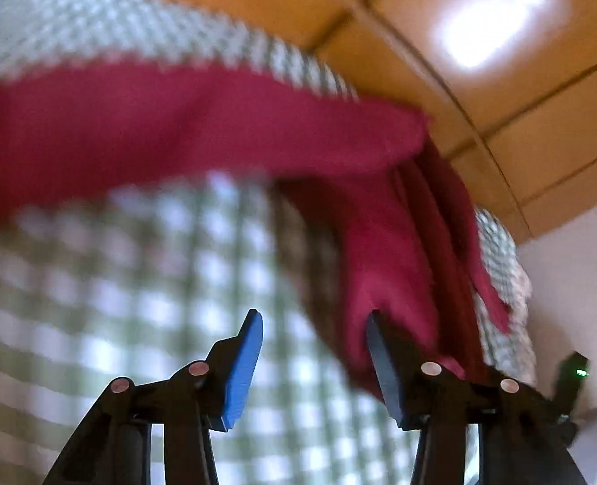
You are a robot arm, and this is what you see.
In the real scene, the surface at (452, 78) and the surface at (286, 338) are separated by 22.3 inches, point to point.
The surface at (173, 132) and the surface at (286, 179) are 4.1 inches apart.
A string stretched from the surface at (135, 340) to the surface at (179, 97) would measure 7.0 inches.
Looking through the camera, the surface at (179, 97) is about 7.1 inches away.
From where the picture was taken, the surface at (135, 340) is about 4.7 inches away.
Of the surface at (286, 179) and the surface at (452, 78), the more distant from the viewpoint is the surface at (452, 78).
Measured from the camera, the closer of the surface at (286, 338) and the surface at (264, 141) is the surface at (286, 338).
